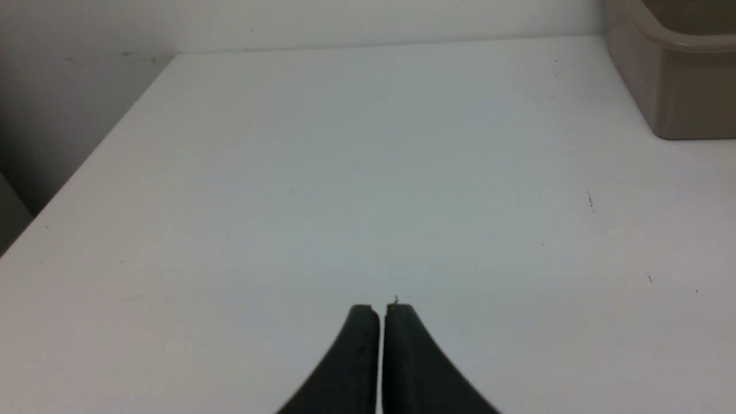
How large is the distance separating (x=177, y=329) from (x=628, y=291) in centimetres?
25.3

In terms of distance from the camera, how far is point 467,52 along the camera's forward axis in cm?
53.1

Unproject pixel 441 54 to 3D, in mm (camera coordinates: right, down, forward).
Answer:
(72, -163, 533)

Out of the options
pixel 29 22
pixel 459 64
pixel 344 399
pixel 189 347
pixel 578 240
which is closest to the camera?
pixel 344 399

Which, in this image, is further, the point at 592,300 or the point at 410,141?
the point at 410,141

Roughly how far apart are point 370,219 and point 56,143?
0.536 meters

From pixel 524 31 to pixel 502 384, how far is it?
0.409 metres

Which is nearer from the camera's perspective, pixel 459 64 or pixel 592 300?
pixel 592 300

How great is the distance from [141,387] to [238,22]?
1.361ft

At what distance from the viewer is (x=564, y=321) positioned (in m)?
0.279

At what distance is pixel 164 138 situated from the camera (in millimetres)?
447

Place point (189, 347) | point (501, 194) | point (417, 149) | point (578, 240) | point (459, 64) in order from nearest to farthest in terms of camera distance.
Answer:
point (189, 347) → point (578, 240) → point (501, 194) → point (417, 149) → point (459, 64)

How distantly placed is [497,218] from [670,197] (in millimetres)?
117

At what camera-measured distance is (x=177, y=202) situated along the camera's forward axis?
37.9 centimetres

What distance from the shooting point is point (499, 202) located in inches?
13.99

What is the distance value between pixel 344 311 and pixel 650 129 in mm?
286

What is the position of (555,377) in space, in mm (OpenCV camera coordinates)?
(91, 80, 255)

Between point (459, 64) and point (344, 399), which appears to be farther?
point (459, 64)

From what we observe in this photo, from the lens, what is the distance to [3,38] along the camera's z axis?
1.925ft

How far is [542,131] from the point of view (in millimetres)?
416

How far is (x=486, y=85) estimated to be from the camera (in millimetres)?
477

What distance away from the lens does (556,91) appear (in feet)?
1.514

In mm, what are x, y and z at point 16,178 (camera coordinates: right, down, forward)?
(-494, -49, 726)
